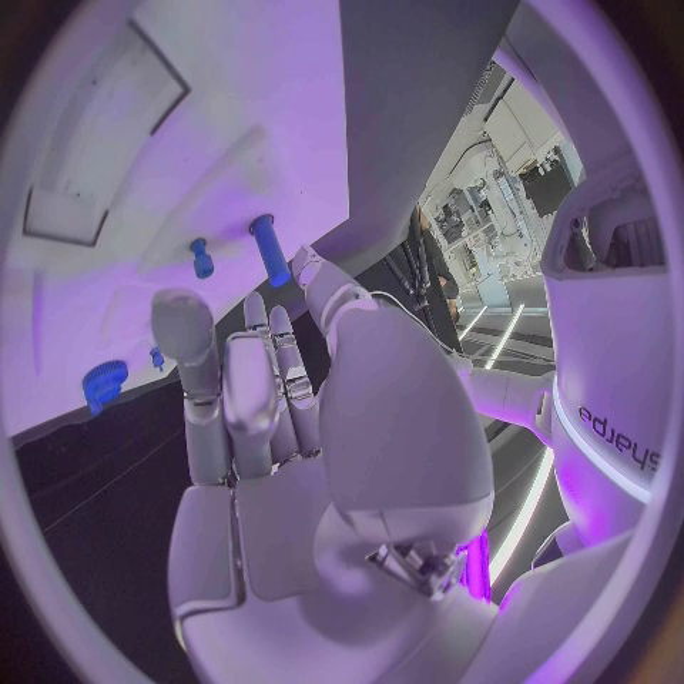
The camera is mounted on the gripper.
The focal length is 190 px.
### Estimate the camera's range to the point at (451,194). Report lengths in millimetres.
2657 mm.

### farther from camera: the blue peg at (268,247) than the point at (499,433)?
Nope.

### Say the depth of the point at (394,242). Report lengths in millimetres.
529 mm.

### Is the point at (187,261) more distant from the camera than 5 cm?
Yep.

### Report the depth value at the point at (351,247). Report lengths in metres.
0.344 m.

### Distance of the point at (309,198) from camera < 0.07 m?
Nope.

